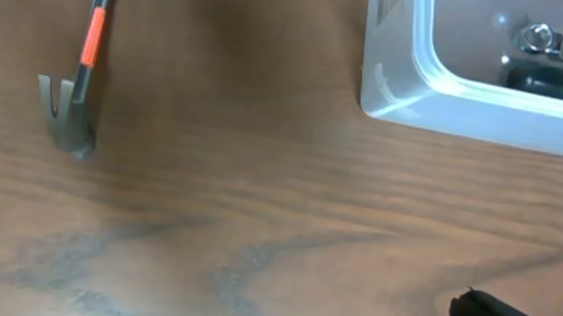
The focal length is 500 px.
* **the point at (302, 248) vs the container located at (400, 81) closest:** the container located at (400, 81)
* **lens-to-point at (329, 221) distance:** 288 mm
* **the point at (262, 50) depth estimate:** 295 mm
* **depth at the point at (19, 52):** 263 mm
